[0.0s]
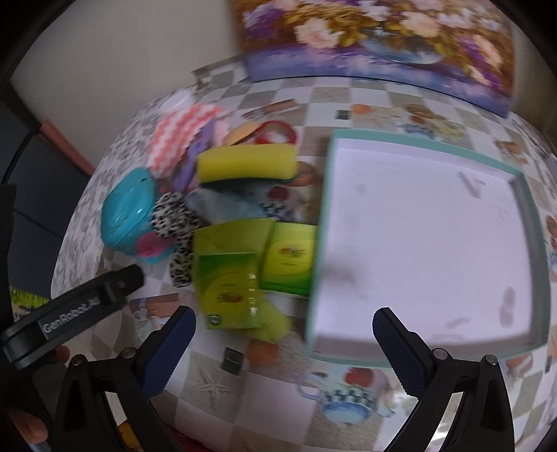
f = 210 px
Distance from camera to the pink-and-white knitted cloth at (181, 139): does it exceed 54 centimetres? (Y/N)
N.
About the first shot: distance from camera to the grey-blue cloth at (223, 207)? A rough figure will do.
20 centimetres.
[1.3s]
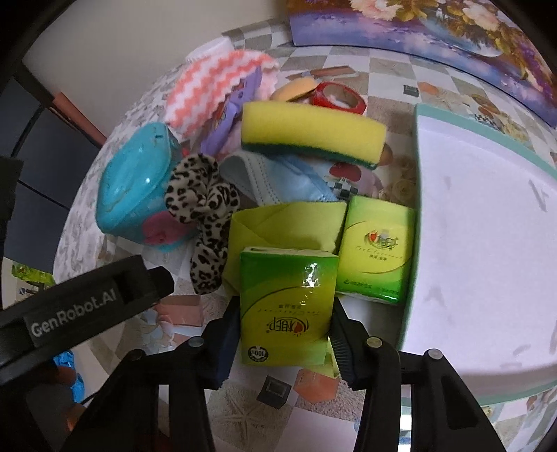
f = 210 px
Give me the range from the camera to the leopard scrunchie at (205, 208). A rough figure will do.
11 centimetres.
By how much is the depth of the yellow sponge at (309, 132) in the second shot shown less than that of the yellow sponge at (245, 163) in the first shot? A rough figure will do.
7 centimetres.
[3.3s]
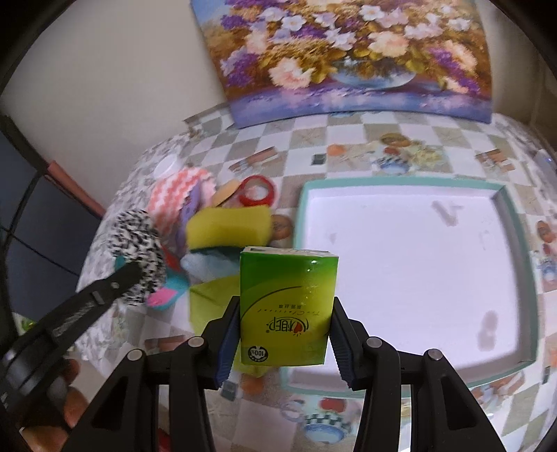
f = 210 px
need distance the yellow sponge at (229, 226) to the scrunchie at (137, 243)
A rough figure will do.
10 centimetres.
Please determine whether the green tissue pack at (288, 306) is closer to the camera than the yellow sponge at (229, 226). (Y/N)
Y.
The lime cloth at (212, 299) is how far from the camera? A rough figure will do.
22 centimetres.
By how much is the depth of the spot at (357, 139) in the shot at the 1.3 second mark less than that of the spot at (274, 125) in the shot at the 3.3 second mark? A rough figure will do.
29 centimetres.
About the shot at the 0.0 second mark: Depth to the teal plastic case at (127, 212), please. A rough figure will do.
17 centimetres.
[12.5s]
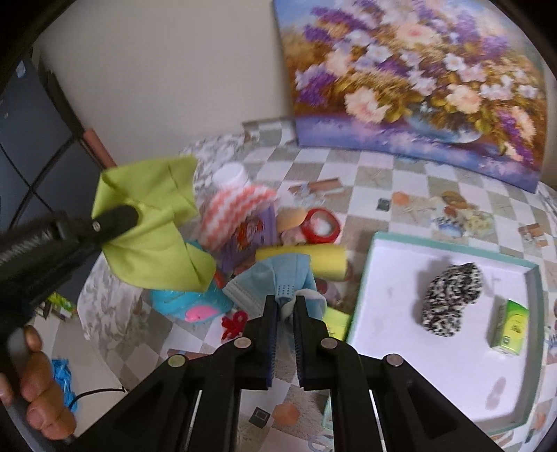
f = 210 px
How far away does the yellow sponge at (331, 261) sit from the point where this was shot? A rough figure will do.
24 centimetres.
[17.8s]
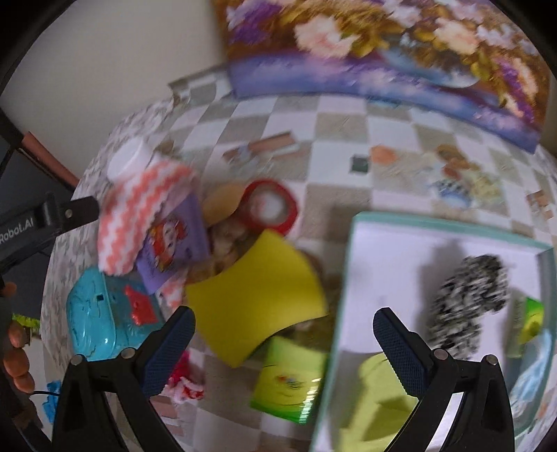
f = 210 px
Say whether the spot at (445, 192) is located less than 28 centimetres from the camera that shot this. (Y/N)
Y.
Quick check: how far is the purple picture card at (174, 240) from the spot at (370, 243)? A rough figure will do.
17 centimetres.
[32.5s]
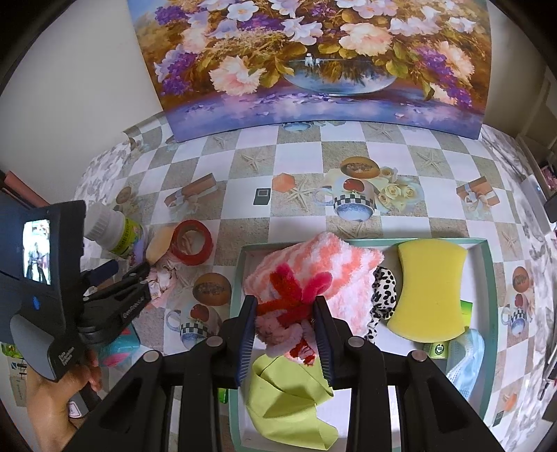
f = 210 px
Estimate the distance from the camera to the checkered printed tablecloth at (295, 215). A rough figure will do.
25 centimetres.
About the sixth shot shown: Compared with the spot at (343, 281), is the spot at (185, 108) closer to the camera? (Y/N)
N.
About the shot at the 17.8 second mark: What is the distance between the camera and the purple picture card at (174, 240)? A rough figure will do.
17 centimetres.
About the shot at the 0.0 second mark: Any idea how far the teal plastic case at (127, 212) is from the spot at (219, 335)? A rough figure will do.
15 centimetres.
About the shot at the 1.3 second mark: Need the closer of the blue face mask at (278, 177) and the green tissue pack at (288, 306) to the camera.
The green tissue pack.
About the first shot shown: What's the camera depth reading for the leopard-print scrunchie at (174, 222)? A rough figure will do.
17 centimetres.
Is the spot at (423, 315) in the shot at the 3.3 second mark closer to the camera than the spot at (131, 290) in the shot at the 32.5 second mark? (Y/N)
N.
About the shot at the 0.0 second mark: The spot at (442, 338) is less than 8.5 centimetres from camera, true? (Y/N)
N.
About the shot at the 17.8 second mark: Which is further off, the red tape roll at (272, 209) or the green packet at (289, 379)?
The red tape roll.
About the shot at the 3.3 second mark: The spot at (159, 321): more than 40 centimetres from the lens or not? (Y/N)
N.
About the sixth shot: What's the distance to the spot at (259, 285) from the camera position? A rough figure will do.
17 centimetres.
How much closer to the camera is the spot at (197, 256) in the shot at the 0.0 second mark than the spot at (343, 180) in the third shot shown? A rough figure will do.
7 centimetres.
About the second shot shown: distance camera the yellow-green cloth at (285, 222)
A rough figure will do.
13 centimetres.
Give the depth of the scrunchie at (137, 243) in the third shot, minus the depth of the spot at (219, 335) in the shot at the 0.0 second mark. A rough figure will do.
-3 centimetres.
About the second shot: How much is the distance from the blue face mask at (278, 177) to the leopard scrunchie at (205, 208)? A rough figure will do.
5 centimetres.
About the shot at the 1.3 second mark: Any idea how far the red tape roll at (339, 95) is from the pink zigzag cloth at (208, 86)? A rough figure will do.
14 centimetres.
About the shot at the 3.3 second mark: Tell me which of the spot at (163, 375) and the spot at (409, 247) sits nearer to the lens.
The spot at (163, 375).
